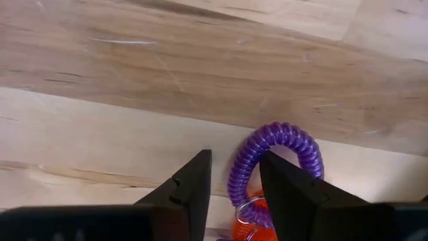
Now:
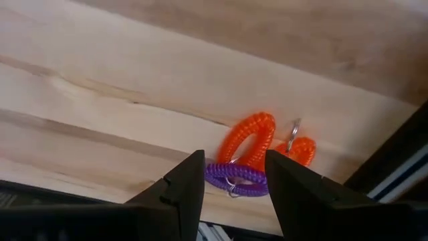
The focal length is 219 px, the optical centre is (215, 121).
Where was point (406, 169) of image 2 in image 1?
out of view
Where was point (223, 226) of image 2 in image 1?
out of view
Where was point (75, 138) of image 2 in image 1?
hidden
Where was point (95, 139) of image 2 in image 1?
hidden
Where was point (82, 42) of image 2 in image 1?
[60, 133]
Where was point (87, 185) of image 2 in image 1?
out of view
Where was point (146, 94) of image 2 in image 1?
[144, 178]
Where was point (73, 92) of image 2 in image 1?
[55, 182]
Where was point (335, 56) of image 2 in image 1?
[368, 124]
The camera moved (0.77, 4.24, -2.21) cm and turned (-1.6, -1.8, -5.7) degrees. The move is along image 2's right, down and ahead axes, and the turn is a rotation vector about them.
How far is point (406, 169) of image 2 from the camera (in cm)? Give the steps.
In image 1: out of view, so can't triangulate
Depth by eye ≈ 14.6 cm
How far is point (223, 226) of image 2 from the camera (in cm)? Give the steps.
In image 1: out of view, so can't triangulate
Depth by eye ≈ 23.1 cm
